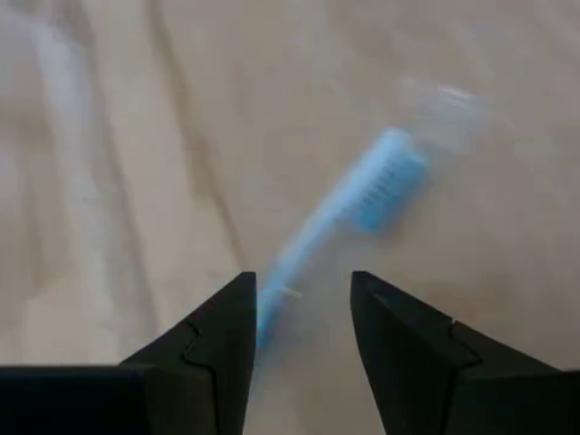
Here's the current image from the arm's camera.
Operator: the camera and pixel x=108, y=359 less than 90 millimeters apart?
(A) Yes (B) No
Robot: (B)
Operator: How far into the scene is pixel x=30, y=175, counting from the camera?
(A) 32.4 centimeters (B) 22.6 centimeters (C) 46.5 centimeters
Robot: (B)
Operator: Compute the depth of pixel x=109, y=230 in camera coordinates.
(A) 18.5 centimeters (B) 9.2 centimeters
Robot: (A)
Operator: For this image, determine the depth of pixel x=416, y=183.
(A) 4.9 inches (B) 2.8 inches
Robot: (A)
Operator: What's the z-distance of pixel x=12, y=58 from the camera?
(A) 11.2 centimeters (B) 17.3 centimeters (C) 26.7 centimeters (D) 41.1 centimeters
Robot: (C)
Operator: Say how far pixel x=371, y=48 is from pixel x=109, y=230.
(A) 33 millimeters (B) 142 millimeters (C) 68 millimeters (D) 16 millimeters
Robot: (B)
